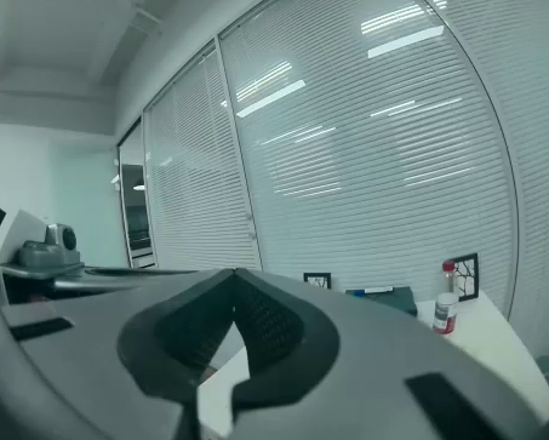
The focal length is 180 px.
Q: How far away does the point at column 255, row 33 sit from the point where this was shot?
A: approx. 70.1 centimetres
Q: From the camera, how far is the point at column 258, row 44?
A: approx. 71.1 centimetres
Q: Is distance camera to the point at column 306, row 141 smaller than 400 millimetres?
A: no
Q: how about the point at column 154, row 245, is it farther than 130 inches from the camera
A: no
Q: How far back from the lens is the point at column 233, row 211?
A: approx. 95.7 centimetres
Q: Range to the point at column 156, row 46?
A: approx. 108.8 centimetres
